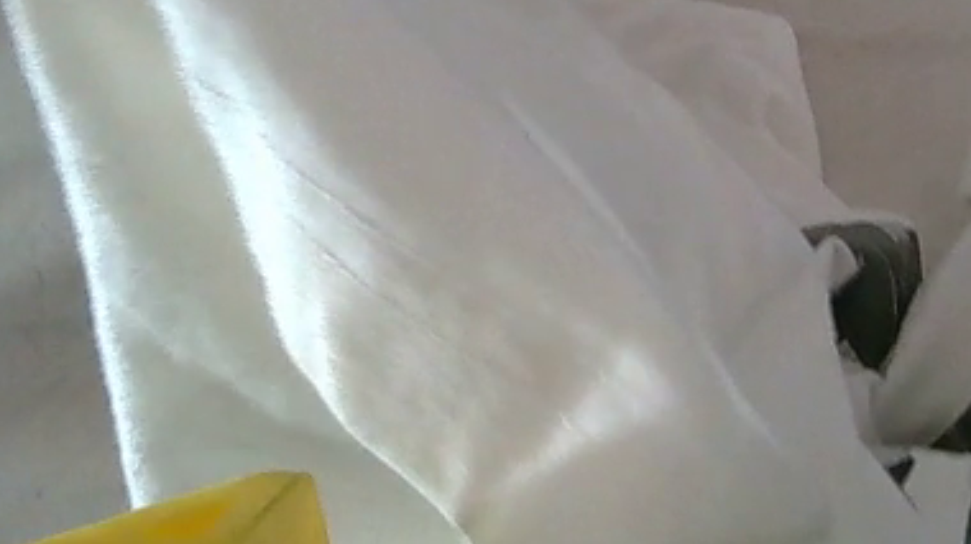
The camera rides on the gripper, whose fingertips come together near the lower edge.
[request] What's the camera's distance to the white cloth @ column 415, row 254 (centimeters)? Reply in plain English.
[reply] 10 centimetres.
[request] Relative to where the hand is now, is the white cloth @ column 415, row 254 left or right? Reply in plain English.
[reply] Looks like left.
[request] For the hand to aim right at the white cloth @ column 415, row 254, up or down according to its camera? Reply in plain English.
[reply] Needs to go up.
